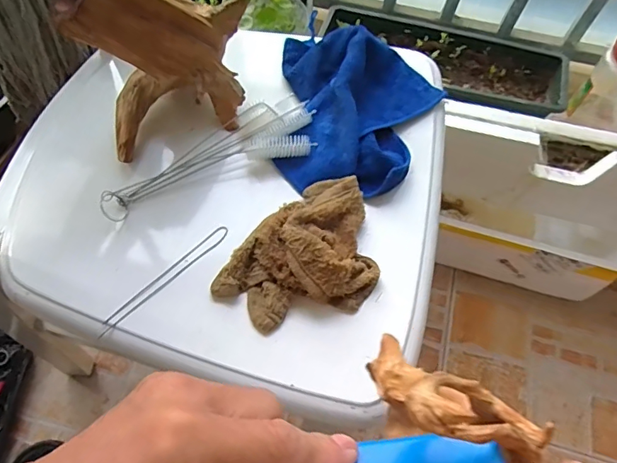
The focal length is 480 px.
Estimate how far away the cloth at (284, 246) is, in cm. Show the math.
Edges: (212, 298), (369, 257)
True size ≈ 13.8 cm
Apparent size = sqrt((369 - 212)^2 + (298 - 257)^2) = 162 px
Depth = focal length * true size / apparent size = 480 * 13.8 / 162 = 40.9 cm
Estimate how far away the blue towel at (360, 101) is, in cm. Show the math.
Edges: (363, 26), (364, 197)
True size ≈ 17.4 cm
Apparent size = sqrt((364 - 363)^2 + (197 - 26)^2) = 171 px
Depth = focal length * true size / apparent size = 480 * 17.4 / 171 = 48.8 cm
